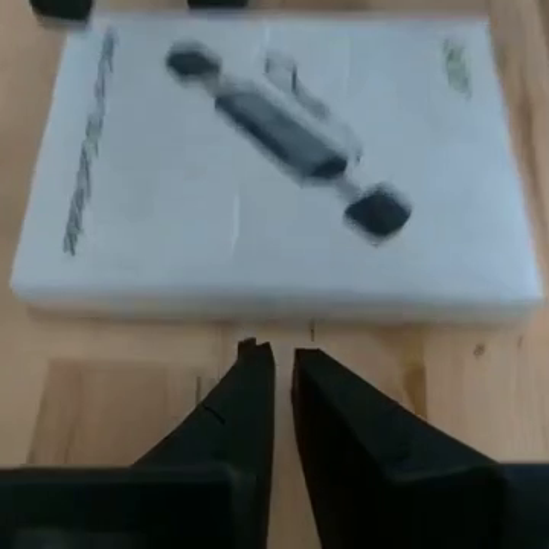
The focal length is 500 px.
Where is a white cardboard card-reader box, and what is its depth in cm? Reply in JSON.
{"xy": [278, 182], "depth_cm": 12.0}
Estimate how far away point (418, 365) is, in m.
0.11
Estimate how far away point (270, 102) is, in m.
0.13
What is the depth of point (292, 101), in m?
0.13
